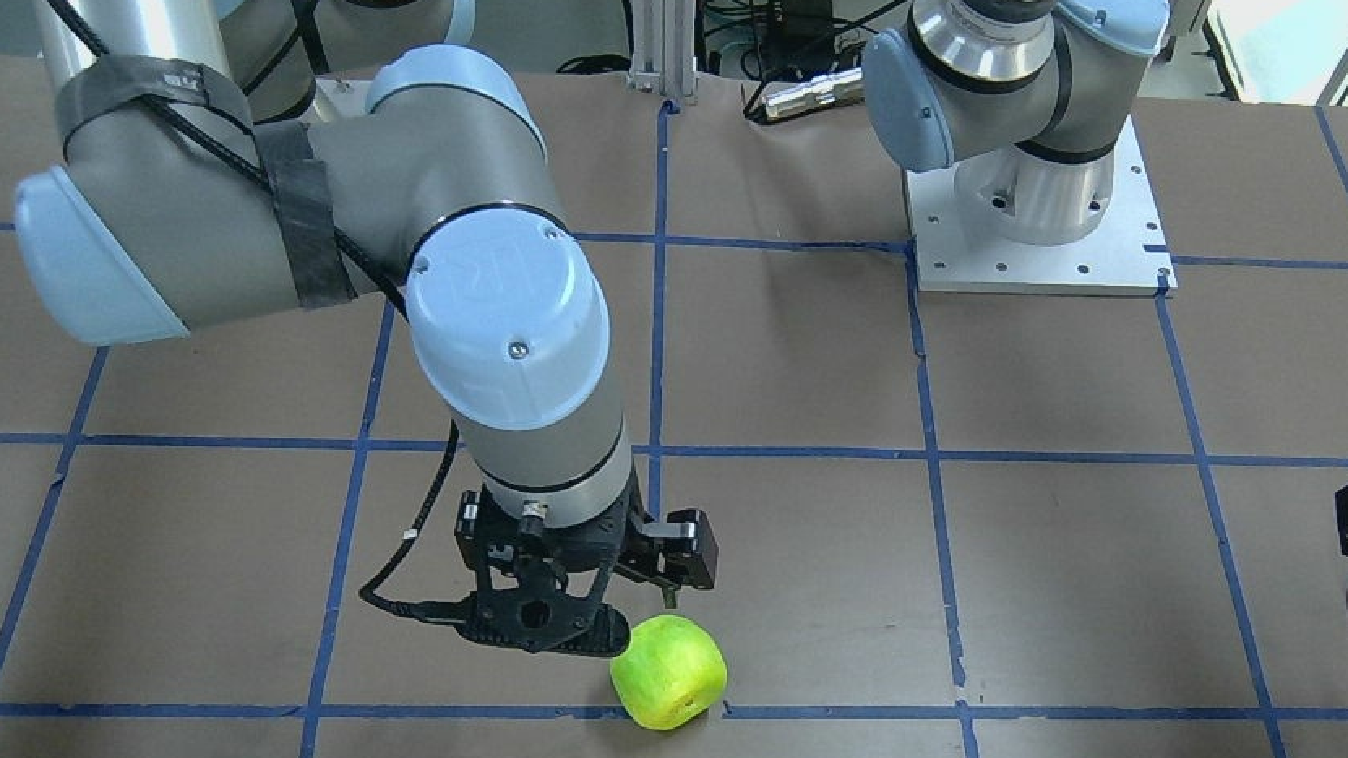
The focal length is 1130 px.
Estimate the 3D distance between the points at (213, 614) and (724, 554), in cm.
40.0
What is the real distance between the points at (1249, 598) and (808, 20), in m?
1.741
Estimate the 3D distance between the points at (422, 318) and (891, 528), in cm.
57.5
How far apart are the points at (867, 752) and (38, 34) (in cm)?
65.0
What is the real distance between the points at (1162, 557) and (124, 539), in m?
0.846
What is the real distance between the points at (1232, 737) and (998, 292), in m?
0.462
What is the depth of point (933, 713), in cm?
86.3
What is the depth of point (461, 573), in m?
0.904
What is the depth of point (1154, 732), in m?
0.865
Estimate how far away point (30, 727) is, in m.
0.826
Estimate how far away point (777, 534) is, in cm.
93.7
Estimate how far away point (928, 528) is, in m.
0.945
